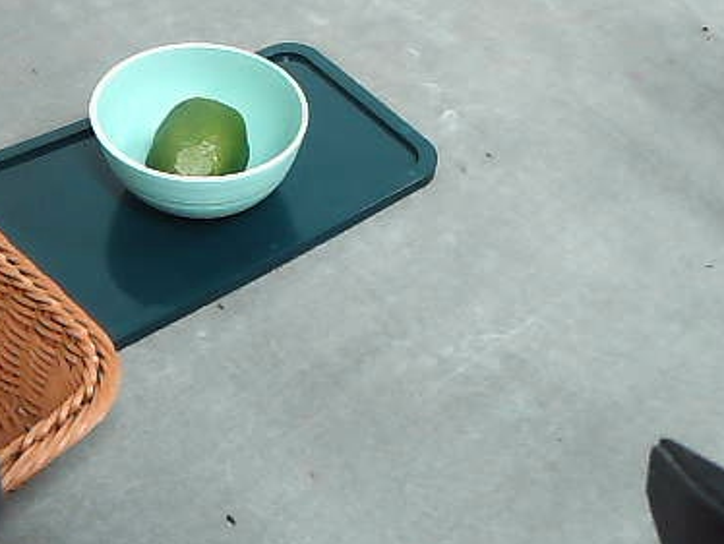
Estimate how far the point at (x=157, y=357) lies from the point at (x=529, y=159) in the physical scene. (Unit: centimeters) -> 28.0cm
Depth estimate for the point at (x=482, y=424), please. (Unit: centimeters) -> 44.5cm
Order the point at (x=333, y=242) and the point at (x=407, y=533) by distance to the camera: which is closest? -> the point at (x=407, y=533)
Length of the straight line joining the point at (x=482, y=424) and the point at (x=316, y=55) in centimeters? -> 31.0cm
